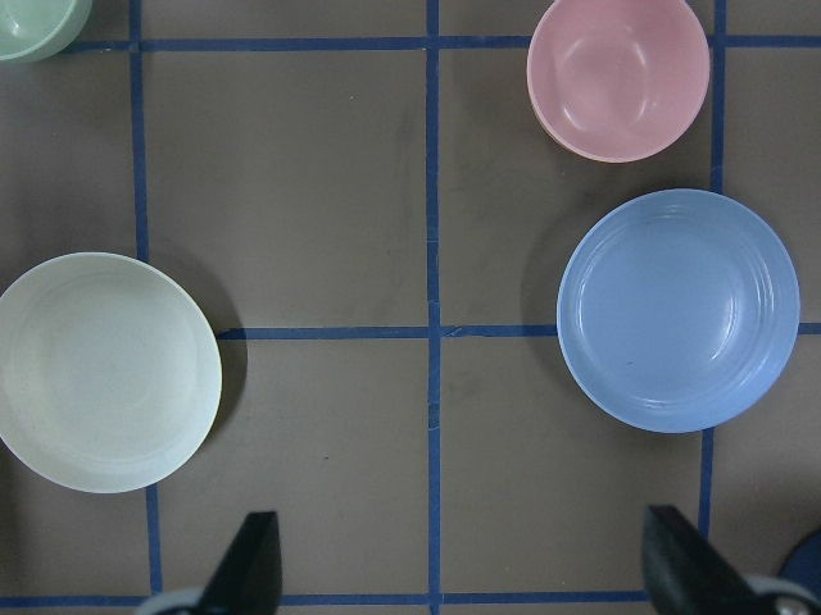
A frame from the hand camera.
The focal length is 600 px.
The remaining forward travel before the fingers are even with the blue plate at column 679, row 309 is 35.3 cm.
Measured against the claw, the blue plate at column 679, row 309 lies right.
